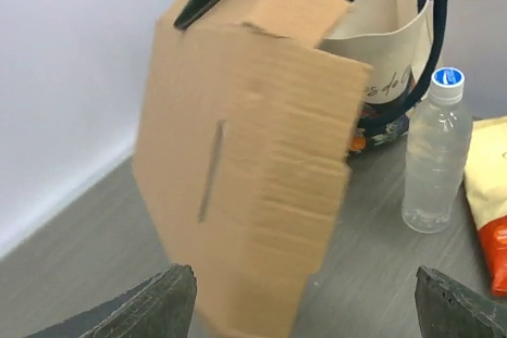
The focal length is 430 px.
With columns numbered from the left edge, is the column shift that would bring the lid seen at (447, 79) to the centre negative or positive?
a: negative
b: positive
a
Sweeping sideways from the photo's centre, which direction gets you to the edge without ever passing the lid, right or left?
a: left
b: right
a
